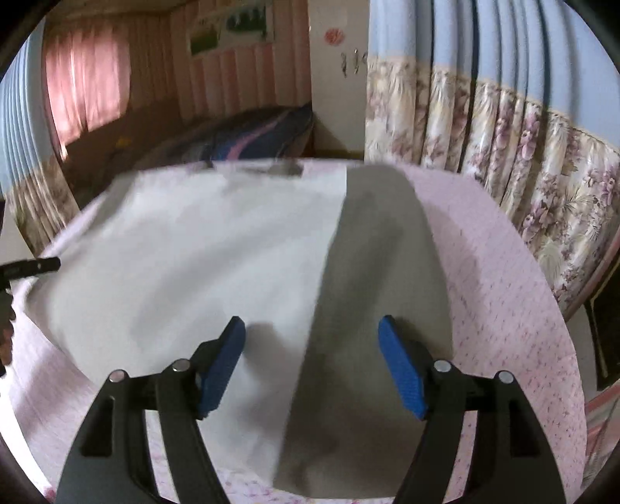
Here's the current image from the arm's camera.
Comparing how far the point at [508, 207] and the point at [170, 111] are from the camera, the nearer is the point at [508, 207].
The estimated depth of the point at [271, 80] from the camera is two hundred forty-eight centimetres.
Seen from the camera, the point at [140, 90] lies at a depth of one hundred ninety-eight centimetres.
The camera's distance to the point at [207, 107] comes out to two hundred seventy-eight centimetres.
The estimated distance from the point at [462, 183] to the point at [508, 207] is eighteen centimetres.
